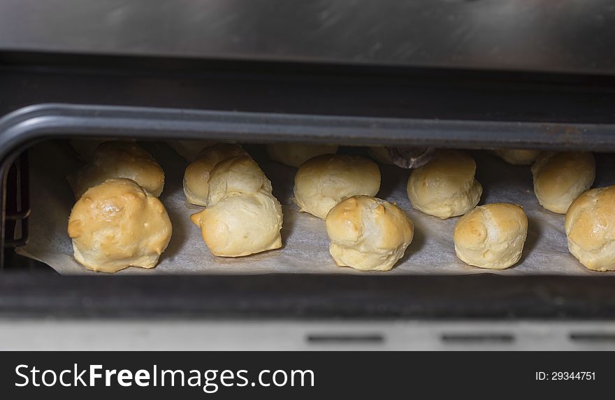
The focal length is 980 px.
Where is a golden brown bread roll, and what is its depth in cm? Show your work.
Location: (240, 210)
Edges: (235, 156), (243, 255)
Size in the image = sqrt((243 - 235)**2 + (255 - 156)**2) = 99 px
Real size ~ 6.7 cm
Depth = focal length * real size / size in the image = 980 * 6.7 / 99 = 66.3 cm
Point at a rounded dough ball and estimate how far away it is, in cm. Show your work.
Location: (118, 227)
Edges: (68, 229), (170, 225)
Size in the image = sqrt((170 - 68)**2 + (229 - 225)**2) = 102 px
Real size ~ 6.5 cm
Depth = focal length * real size / size in the image = 980 * 6.5 / 102 = 62.5 cm
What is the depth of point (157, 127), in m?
0.537
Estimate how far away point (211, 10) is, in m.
0.500
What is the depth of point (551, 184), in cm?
72.4
